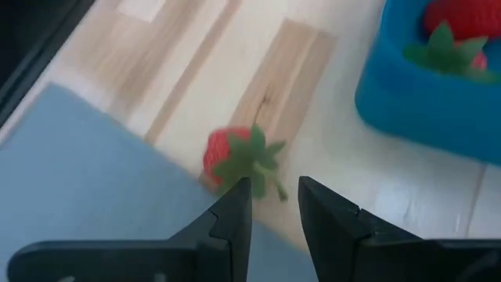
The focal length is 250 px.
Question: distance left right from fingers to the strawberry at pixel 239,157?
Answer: Left by 0.017 m

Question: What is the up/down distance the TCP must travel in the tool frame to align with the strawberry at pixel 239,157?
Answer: Up by 0.001 m

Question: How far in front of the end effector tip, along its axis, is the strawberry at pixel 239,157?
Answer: 0.027 m

